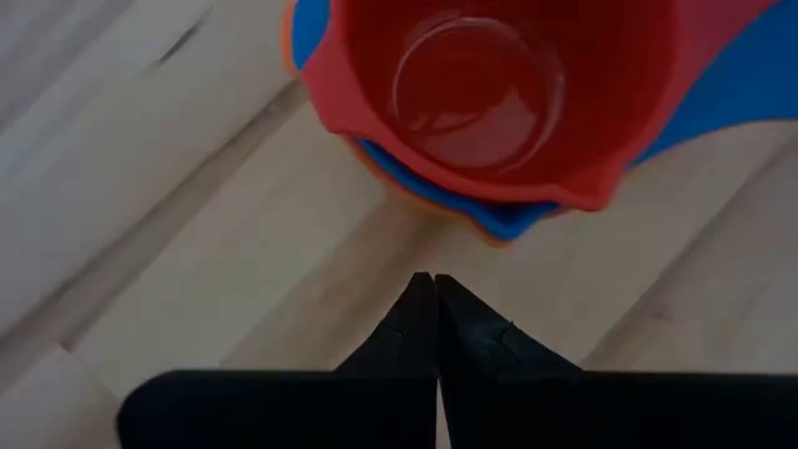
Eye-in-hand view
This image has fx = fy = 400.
**Question:** Shift needed to aim at the red cup, excluding any forward motion? Round it. Tell me briefly.
**Answer:** About 3 cm right and 5 cm up.

**Question:** Teleop check — nudging the hand 10 cm forward, would it still be short of the red cup?
**Answer:** Nope.

